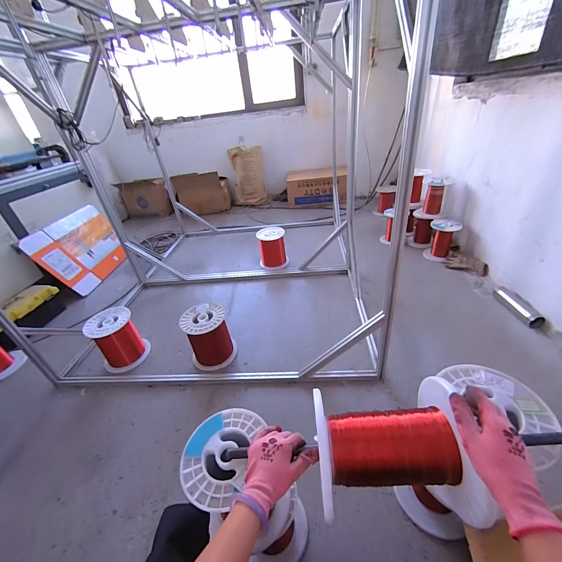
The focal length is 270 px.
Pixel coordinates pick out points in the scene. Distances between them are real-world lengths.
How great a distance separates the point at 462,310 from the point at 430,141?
139.1 cm

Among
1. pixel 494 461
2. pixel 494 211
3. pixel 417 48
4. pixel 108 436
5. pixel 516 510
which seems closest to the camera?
pixel 516 510

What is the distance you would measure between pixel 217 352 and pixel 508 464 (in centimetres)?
105.4

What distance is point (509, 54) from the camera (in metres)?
1.088

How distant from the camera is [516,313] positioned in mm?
1215

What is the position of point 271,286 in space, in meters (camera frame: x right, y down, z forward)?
(-0.061, 0.033, 1.706)

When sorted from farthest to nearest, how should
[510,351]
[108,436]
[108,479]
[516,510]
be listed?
[510,351], [108,436], [108,479], [516,510]

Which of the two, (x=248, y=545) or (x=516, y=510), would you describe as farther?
(x=248, y=545)

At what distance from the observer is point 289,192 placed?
106.93 inches

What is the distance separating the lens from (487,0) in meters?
1.063

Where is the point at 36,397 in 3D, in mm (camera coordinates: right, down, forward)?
(-1061, 506, 1174)

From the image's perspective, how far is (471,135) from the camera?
5.107 feet

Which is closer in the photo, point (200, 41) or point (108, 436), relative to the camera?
point (108, 436)

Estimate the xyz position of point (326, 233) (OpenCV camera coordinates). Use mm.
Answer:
(361, -383, 2170)

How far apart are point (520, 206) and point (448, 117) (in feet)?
3.216

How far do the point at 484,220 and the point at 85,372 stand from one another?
7.170ft

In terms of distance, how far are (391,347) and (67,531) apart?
4.225 feet

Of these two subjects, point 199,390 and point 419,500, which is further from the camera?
point 199,390

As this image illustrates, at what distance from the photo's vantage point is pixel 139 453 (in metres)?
0.936

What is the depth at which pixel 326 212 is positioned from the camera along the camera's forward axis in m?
2.752

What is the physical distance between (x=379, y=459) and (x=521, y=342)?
106.9 cm

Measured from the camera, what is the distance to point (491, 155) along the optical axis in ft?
4.548

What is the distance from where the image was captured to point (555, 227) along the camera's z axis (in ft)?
3.541
